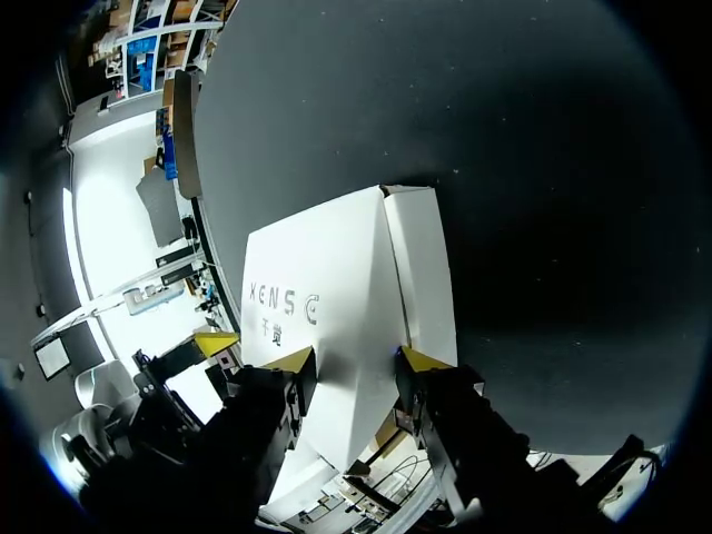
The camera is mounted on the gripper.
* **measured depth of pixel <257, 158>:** 25.1 centimeters
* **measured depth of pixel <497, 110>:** 7.6 centimeters
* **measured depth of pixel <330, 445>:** 11.1 centimeters
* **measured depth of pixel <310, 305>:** 12.4 centimeters
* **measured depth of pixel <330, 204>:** 11.8 centimeters
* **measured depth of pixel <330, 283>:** 11.4 centimeters
